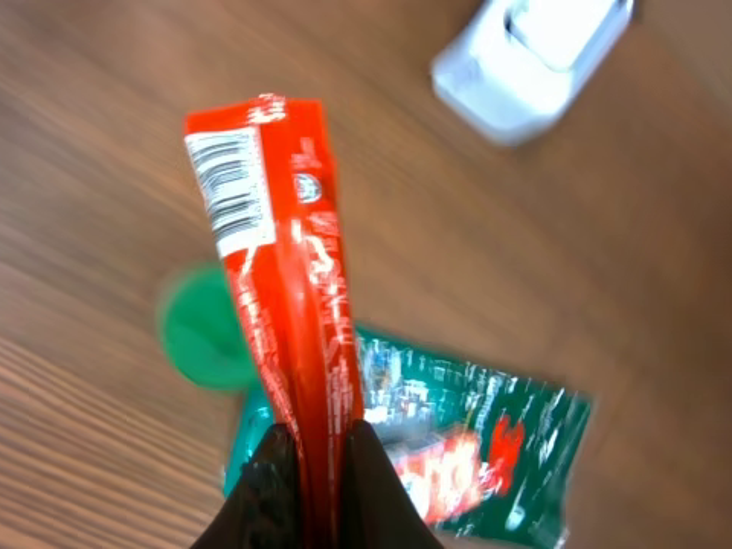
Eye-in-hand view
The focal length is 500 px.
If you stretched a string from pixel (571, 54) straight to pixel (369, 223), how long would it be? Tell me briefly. About 7.4 inches.
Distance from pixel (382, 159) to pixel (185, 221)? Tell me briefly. Roughly 6.1 inches.
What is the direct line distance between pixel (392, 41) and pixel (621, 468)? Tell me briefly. roughly 17.5 inches
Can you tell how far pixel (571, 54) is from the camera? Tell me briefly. It's 14.5 inches away.
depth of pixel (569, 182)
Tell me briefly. Pixel (569, 182) sits about 18.3 inches away.
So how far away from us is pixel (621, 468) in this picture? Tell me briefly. About 19.4 inches.
